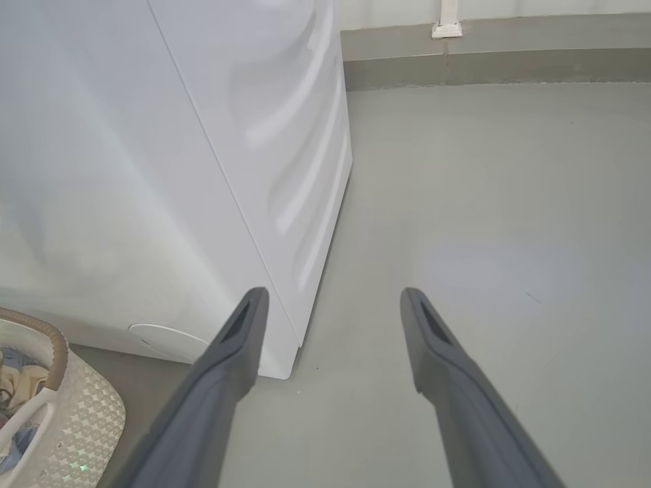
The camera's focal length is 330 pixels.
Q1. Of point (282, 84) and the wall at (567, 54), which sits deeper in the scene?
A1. Farther: the wall at (567, 54)

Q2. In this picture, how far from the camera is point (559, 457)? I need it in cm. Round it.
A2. Estimated at 28 cm.

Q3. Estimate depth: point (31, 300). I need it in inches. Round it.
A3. 13 in.

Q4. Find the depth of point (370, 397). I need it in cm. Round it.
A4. Roughly 35 cm from the viewpoint.

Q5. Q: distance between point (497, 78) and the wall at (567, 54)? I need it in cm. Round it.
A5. They're about 14 cm apart.

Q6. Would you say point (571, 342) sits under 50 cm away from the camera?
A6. yes

